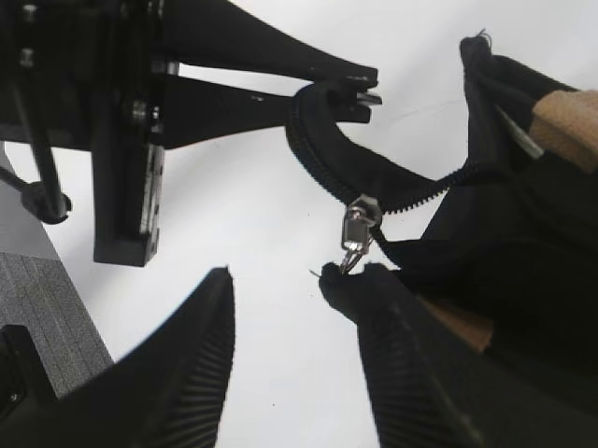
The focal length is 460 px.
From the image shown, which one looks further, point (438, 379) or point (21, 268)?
point (21, 268)

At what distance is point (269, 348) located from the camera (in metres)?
0.380

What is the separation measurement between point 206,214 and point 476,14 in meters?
0.287

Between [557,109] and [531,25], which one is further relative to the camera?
[531,25]

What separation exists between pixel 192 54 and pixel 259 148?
0.249m

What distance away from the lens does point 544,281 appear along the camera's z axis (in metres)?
0.146

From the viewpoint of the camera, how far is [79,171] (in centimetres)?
53.6

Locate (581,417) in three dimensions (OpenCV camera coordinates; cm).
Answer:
(3.7, 2.8, 6.0)

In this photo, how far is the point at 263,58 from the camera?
0.582 feet

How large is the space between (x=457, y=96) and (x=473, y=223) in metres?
0.216

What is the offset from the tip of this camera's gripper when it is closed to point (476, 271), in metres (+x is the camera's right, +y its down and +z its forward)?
(0.061, -0.004, 0.035)

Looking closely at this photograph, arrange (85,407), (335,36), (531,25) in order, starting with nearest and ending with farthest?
1. (85,407)
2. (531,25)
3. (335,36)

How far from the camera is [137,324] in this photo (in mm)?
451

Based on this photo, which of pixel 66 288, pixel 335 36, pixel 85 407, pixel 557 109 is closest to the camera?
pixel 85 407

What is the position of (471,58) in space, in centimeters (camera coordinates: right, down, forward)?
(6.3, -5.5, 17.0)

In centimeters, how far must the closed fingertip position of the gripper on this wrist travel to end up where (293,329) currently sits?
26.3

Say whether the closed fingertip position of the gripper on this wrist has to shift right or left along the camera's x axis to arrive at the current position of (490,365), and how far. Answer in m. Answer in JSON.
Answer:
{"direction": "right", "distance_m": 0.032}

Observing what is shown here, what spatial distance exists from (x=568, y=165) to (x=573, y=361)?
0.064 m

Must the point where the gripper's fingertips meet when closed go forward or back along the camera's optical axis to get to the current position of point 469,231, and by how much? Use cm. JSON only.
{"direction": "forward", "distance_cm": 4.1}

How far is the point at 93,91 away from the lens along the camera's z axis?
0.505 ft

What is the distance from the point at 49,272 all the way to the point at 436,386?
1.756 metres

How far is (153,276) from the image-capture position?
45.3cm

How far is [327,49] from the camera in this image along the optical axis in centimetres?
41.3

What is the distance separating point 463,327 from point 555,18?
28.3cm

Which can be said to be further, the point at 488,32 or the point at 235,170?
the point at 235,170

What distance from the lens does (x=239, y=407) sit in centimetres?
38.2

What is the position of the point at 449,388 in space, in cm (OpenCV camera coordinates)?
(2.2, 2.7, 6.8)
